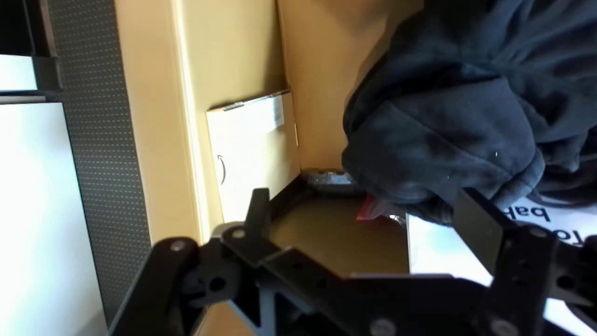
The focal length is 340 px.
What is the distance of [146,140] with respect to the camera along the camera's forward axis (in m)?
0.447

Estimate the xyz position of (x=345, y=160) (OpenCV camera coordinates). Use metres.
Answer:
(0.063, -0.012, 0.476)

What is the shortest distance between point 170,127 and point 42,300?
1.385m

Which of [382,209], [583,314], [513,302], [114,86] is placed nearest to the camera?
[513,302]

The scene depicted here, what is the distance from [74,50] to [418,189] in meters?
1.473

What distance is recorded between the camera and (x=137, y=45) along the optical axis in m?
0.419

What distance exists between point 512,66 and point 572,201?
0.173 m

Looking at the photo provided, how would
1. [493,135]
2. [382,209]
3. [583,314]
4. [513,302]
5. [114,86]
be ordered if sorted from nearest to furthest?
[513,302] → [583,314] → [493,135] → [382,209] → [114,86]

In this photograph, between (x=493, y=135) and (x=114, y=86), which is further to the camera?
(x=114, y=86)

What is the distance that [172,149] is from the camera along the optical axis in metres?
0.437

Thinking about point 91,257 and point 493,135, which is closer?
point 493,135

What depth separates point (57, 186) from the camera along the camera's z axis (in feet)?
4.549

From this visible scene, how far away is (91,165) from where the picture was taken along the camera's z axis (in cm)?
146.1

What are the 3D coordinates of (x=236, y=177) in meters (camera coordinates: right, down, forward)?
(-0.091, 0.011, 0.492)

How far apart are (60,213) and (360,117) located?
1.429 metres

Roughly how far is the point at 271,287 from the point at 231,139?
39.7 centimetres

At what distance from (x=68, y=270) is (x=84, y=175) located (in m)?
0.406

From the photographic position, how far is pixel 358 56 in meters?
0.568

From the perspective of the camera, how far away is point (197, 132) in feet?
1.425

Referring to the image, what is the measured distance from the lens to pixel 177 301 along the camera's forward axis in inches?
3.45

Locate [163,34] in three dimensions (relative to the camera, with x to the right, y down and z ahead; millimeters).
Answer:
(-160, -159, 403)

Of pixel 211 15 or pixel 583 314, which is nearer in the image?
pixel 583 314

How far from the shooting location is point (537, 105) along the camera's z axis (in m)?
0.404
